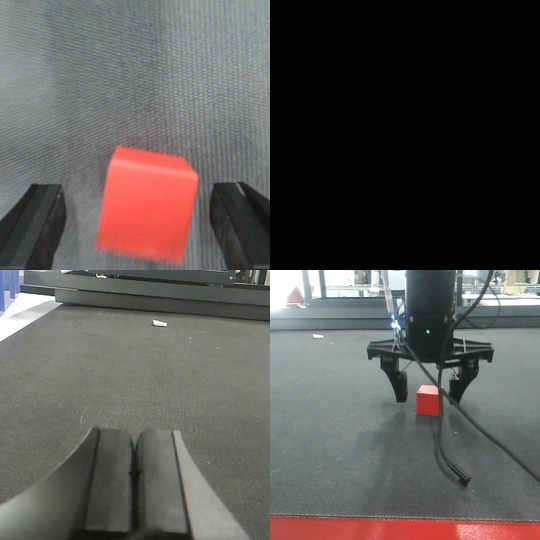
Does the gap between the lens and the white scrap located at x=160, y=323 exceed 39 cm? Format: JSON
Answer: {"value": true}
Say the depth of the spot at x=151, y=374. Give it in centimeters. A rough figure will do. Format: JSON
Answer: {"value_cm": 57}
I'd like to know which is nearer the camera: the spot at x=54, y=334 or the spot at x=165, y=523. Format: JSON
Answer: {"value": "spot at x=165, y=523"}
